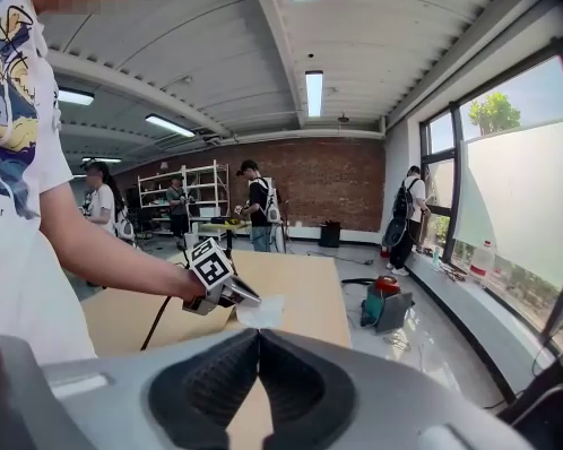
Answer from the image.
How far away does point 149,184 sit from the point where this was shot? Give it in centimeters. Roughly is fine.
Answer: 432 centimeters from the camera.
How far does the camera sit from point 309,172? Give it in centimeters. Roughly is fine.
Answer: I'd say 403 centimeters.
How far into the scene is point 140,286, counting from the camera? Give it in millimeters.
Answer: 234 millimeters.
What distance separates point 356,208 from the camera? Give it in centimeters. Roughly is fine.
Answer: It's about 398 centimeters away.
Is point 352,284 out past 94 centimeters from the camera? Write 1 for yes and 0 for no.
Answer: 1
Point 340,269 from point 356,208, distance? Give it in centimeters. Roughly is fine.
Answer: That's roughly 189 centimeters.
